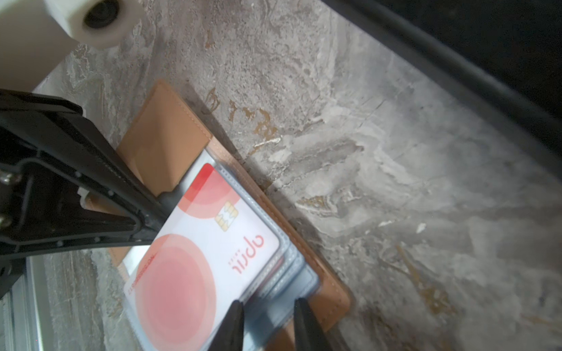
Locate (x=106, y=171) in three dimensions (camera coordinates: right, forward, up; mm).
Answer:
(-87, 108, 2)

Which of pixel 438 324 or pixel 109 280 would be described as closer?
pixel 438 324

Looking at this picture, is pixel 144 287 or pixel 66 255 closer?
pixel 144 287

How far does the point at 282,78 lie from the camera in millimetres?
123

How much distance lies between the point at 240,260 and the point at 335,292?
41 mm

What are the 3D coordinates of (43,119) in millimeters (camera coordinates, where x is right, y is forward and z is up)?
(-109, 99, 24)

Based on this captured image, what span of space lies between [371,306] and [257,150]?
84mm

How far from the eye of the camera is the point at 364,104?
4.09 inches

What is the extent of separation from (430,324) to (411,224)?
32 mm

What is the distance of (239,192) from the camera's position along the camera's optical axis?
0.341 ft

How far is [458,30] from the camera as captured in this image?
63 mm

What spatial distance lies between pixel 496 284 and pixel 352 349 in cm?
5.4

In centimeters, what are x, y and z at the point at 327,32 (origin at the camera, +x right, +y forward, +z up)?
(2.3, 11.8, 6.8)

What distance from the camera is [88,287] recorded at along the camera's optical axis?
158mm

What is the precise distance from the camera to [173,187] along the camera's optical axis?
12.9 centimetres

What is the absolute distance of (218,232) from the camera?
0.339 feet

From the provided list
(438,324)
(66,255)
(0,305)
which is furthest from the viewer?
(0,305)

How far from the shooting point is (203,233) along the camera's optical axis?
0.347 feet

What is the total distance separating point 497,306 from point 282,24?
0.148 metres

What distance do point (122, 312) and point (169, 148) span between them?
105 mm

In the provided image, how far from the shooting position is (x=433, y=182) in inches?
3.49

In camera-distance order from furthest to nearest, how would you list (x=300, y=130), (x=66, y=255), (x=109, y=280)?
(x=66, y=255) → (x=109, y=280) → (x=300, y=130)

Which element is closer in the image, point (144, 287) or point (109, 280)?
point (144, 287)
